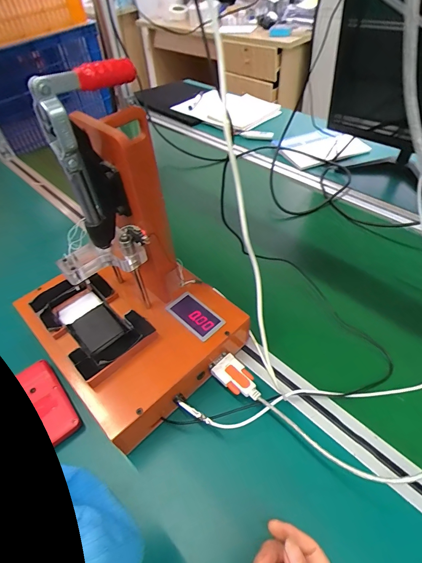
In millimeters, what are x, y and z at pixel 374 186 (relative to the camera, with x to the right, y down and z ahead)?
(421, -243, 834)

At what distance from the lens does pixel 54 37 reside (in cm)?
158.6

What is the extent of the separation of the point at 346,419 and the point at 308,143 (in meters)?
0.747

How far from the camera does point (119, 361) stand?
15.71 inches

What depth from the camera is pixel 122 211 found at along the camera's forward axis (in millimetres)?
359

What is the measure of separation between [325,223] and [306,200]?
250 mm

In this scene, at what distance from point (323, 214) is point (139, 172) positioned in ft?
1.563

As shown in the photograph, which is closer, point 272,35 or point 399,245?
point 399,245

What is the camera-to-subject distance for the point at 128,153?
31.3cm

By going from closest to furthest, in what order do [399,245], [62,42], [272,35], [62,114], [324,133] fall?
1. [62,114]
2. [399,245]
3. [324,133]
4. [62,42]
5. [272,35]

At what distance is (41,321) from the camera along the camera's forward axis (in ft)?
1.440

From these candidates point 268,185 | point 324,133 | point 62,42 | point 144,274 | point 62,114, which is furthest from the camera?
point 62,42

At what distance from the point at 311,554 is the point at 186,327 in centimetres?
26.3

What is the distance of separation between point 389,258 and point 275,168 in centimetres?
32.6

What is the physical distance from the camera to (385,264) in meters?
0.620

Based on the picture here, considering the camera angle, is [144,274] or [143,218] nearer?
[143,218]

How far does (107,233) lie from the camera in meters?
0.403

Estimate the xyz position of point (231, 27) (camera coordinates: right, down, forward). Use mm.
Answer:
(131, -1622, 2074)

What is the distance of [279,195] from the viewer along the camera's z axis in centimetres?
89.2

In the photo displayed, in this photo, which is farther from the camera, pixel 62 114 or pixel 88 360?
pixel 88 360

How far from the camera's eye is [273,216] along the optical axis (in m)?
0.716

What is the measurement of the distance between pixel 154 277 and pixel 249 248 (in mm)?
236

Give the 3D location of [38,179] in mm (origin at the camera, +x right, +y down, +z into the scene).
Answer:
(-475, -281, 895)
